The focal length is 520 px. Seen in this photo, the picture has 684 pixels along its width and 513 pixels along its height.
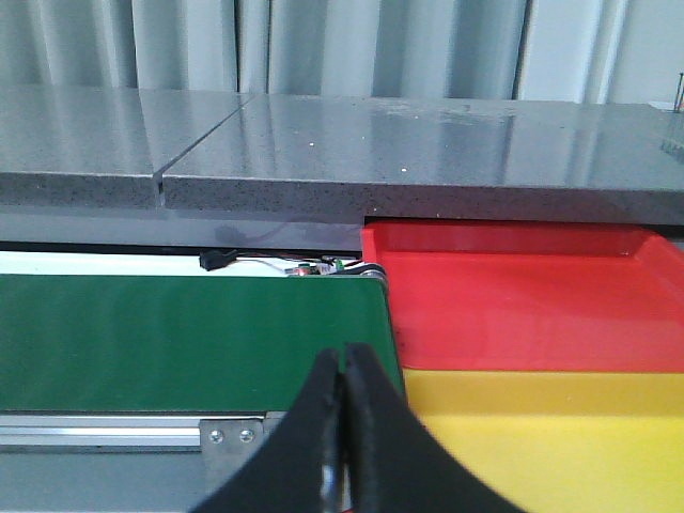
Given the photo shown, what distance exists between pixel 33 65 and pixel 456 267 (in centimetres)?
111.7

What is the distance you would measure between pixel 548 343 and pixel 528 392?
0.092 meters

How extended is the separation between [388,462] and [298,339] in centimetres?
26.9

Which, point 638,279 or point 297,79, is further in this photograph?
point 297,79

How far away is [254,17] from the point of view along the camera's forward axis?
1.079 meters

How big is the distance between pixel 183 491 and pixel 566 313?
36.6cm

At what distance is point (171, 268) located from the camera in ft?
1.892

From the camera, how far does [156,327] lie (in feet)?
1.130

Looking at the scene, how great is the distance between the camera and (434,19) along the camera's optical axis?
111.2 centimetres

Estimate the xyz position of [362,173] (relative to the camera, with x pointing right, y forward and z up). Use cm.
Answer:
(2.7, 58.8, 7.9)

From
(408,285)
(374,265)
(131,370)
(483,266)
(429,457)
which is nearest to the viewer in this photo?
(429,457)

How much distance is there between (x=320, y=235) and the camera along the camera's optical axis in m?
0.606

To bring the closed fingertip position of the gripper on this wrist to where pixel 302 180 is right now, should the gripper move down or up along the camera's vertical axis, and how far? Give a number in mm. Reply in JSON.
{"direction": "up", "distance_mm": 100}

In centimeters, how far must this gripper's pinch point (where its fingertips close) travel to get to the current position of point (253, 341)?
22.7

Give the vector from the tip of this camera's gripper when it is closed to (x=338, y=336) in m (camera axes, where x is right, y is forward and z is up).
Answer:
(-0.003, 0.225, -0.028)

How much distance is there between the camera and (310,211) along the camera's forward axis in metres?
0.574

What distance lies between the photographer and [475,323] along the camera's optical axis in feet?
1.569

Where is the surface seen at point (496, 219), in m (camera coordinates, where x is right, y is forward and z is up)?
(0.173, 0.579, 0.027)

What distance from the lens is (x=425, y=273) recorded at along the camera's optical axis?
563 millimetres

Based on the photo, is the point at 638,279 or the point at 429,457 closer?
the point at 429,457

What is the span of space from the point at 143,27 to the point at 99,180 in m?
0.682

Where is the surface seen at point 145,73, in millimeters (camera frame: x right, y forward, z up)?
(-414, 1137, 367)

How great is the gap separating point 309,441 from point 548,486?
0.299m

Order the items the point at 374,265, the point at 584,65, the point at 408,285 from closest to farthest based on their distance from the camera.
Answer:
the point at 374,265, the point at 408,285, the point at 584,65

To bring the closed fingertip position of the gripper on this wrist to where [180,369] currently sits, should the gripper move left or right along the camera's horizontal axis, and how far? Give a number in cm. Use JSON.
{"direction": "left", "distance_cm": 9.5}

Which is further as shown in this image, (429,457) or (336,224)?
(336,224)

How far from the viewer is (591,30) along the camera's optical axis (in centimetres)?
107.0
